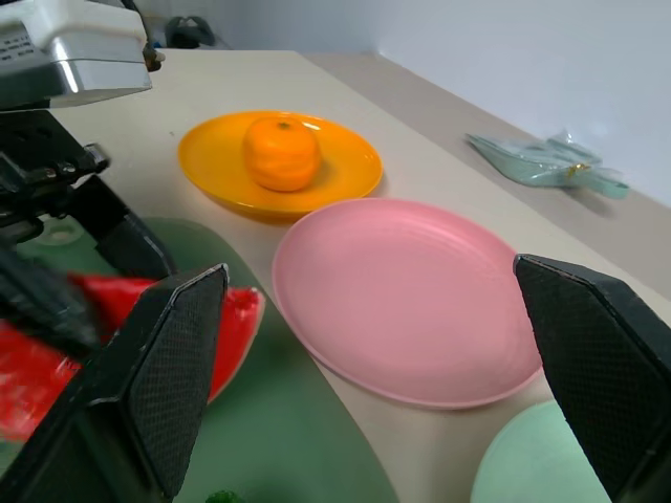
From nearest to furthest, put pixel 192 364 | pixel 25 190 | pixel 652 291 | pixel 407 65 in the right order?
pixel 192 364 → pixel 25 190 → pixel 652 291 → pixel 407 65

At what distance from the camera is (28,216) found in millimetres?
163

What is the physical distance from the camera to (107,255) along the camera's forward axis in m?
0.203

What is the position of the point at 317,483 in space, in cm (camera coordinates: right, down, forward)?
(-0.6, 10.8, 19.1)

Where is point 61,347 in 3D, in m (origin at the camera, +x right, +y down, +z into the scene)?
(-0.096, 0.035, 0.147)

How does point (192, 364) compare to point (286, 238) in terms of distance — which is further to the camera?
point (286, 238)

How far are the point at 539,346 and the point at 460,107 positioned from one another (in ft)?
2.197

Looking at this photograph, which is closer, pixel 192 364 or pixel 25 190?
pixel 192 364

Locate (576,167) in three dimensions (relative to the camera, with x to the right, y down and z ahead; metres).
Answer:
(0.306, -0.104, 0.518)

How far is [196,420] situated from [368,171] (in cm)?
37.8

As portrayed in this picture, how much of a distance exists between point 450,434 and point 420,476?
3.1 cm

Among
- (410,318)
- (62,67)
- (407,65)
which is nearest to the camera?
(62,67)

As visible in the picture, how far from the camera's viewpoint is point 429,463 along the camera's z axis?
20.7 centimetres

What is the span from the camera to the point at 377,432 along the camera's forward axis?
0.216 m

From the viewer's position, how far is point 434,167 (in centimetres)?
49.4

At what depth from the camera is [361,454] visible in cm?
20.6

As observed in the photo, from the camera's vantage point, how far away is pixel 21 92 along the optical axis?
122 millimetres

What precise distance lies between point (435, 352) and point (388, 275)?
76 mm

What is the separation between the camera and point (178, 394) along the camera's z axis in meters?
0.071

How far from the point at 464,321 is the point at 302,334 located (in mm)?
118

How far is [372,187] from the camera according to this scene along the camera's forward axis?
0.403 metres

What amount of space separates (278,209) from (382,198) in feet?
0.325

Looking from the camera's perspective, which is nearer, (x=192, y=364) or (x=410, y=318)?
(x=192, y=364)
